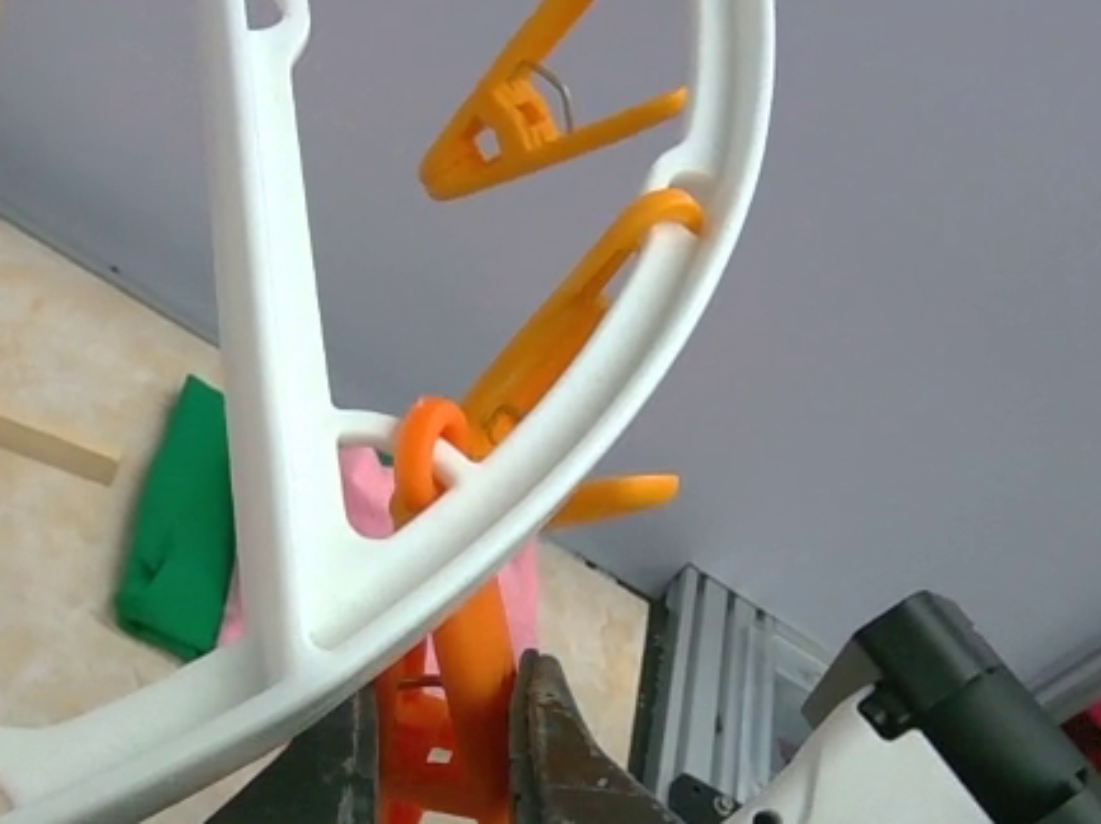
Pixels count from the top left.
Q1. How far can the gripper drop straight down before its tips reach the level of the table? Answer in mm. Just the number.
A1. 407

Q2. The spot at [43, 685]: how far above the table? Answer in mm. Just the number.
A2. 0

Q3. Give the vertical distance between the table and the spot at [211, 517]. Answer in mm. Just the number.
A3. 23

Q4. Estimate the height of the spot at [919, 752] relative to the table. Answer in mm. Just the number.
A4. 359

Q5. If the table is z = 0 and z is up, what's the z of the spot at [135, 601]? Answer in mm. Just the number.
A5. 17

